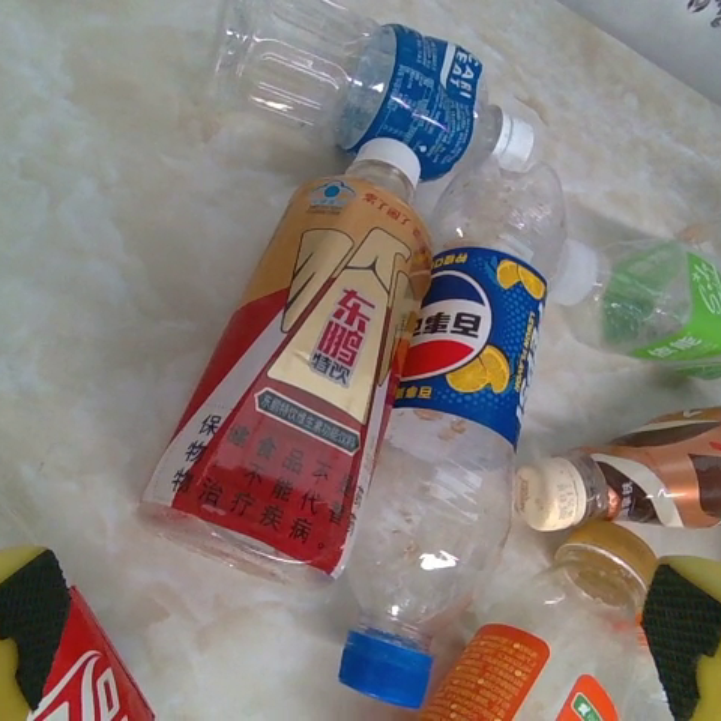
In the image, is the orange-labelled bottle located at x=524, y=676 down or up with respect to the red-and-gold bottle located at x=307, y=406? -> Down
Someone wants to drag the red cola bottle located at x=89, y=676 to the blue-labelled bottle located at x=457, y=391. Do they drag it right or left in the picture? -> Right
To end up at the blue-labelled bottle located at x=457, y=391, does the red cola bottle located at x=89, y=676 have to move farther from the camera or closer to it? -> Farther
Which way across the photo must the red cola bottle located at x=89, y=676 be dragged so that it reaches the orange-labelled bottle located at x=524, y=676? Answer right or left. -> Right
The red-and-gold bottle located at x=307, y=406 is the target. Which way does the red cola bottle located at x=89, y=676 have to move in the image to reach it, right or left? -> Right
The red cola bottle located at x=89, y=676 won't move. To reach it, does the red-and-gold bottle located at x=307, y=406 go up or down in the image? -> Down
